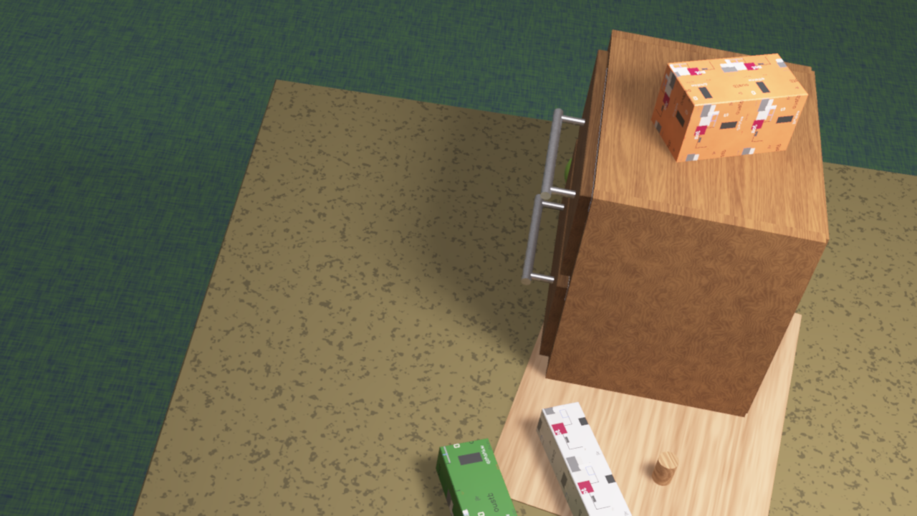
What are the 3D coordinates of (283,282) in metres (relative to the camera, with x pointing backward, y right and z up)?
(-1.417, -0.203, -0.029)

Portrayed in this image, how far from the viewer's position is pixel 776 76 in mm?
1214

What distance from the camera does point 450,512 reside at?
1.225 m

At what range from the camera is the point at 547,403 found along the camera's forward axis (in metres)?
1.336

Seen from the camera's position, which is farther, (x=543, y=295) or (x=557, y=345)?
(x=543, y=295)

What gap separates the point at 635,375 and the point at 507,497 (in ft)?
0.736

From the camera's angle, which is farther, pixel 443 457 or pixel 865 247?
pixel 865 247

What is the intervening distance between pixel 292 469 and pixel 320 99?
601 millimetres

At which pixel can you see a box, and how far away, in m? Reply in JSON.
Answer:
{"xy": [728, 107], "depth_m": 1.180}

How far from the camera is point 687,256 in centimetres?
120.0

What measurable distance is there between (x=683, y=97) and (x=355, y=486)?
506 millimetres

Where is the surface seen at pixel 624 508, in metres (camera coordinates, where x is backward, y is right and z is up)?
(-1.205, 0.164, -0.247)

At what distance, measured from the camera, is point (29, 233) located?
97.79 inches

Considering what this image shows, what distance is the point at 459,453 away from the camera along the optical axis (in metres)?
1.231

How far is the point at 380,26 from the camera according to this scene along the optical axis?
10.245 ft

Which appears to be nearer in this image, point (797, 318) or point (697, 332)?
point (697, 332)

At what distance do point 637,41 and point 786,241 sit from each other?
31.6 cm

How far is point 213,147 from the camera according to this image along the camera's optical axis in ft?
8.951
